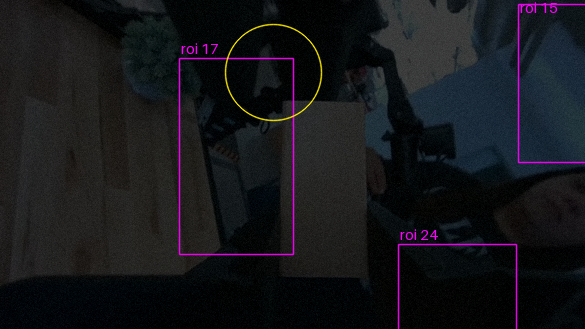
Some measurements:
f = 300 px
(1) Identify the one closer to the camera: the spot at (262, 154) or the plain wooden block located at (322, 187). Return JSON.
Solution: {"value": "plain wooden block located at (322, 187)"}
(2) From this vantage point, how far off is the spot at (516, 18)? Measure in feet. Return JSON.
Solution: {"value_ft": 11.0}
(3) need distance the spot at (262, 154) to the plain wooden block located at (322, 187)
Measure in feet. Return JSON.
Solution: {"value_ft": 10.6}
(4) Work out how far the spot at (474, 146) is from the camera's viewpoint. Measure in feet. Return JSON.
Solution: {"value_ft": 11.1}
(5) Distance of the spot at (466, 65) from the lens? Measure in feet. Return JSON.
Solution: {"value_ft": 11.7}
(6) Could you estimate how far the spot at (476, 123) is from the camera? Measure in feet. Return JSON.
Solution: {"value_ft": 11.2}
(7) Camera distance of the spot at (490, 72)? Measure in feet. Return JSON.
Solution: {"value_ft": 11.3}
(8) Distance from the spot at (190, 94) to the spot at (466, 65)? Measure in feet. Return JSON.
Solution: {"value_ft": 13.1}
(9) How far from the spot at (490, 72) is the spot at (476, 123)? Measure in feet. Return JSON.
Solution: {"value_ft": 2.1}
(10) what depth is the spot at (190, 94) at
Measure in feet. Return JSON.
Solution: {"value_ft": 1.7}
